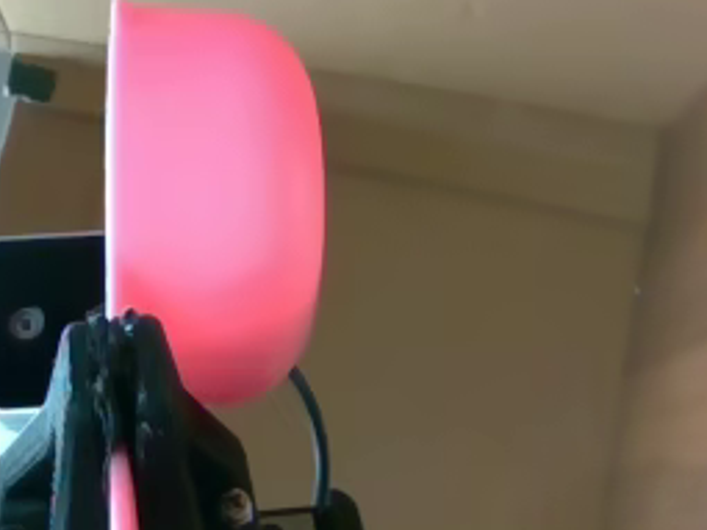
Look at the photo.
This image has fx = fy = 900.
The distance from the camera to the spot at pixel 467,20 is 0.92 meters.
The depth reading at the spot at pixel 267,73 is 0.14 meters.
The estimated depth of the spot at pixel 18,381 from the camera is 0.18 meters.
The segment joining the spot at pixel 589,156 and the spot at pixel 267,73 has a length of 0.95 meters.
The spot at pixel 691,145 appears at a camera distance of 0.98 meters.
